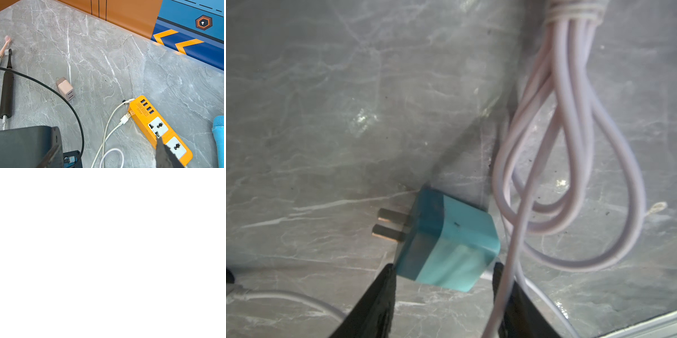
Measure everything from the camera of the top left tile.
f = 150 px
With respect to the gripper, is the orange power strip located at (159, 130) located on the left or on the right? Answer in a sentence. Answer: To line up with the orange power strip located at (159, 130), the gripper must shift right.
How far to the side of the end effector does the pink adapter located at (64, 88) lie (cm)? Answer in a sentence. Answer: The side offset from the fingertips to the pink adapter located at (64, 88) works out to 11.4 centimeters to the left.
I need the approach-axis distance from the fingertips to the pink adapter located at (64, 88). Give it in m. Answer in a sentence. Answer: To be level with the pink adapter located at (64, 88), the gripper must still advance 0.256 meters.
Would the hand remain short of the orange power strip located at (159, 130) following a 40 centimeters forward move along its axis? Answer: no
